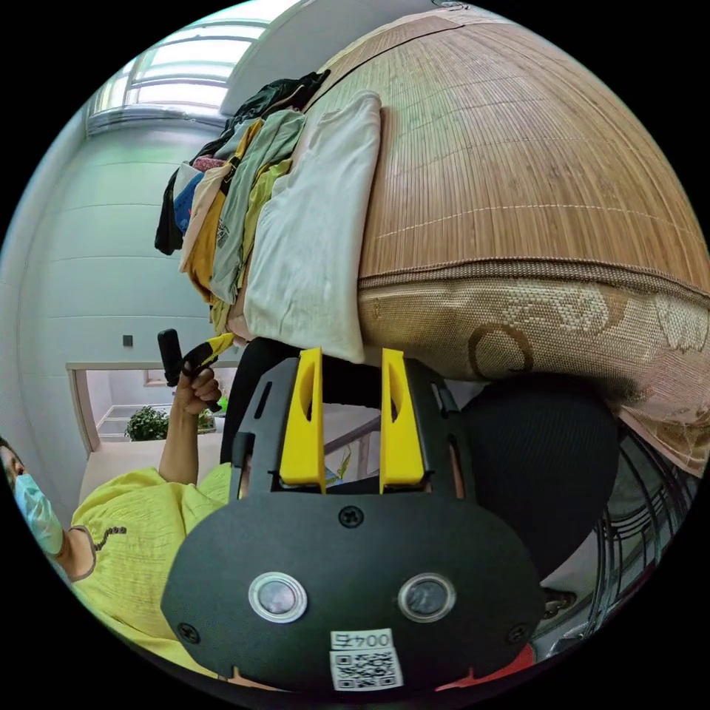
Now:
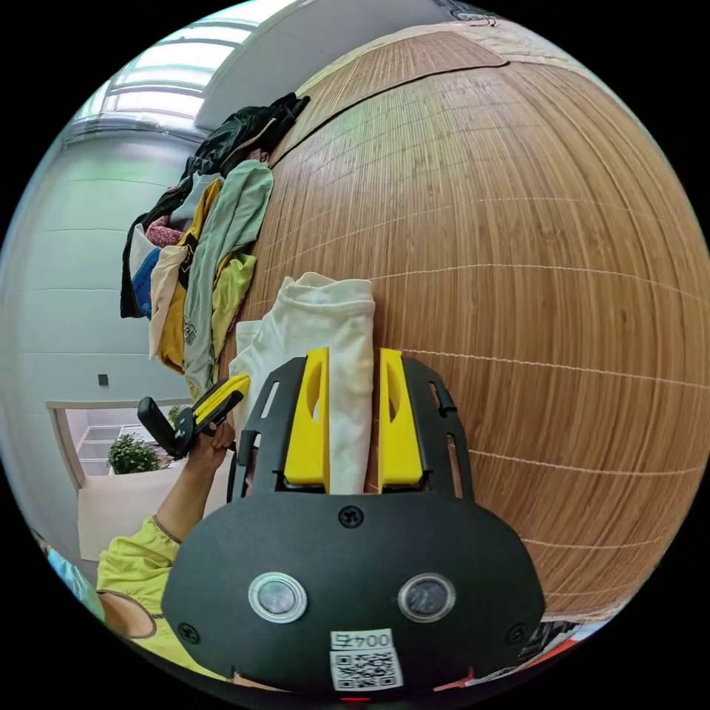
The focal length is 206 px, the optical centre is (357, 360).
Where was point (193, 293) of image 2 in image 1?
[231, 198]
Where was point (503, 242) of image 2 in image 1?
moved
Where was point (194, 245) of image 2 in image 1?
[237, 163]
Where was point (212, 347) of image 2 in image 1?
[241, 248]
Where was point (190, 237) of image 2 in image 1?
[234, 158]
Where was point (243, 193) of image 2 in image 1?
[282, 125]
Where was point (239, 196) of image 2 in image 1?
[278, 127]
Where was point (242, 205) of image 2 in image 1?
[280, 133]
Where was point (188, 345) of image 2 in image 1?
[218, 249]
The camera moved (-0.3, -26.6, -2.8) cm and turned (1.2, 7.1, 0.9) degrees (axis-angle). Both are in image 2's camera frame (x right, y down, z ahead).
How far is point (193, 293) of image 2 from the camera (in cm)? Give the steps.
Match in image 1: (231, 198)
Lens distortion: too large to triangulate
Estimated depth ~ 38.2 cm
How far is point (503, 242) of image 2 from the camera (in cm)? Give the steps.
Match in image 1: it moved, so can't triangulate
Estimated depth ~ 10.6 cm
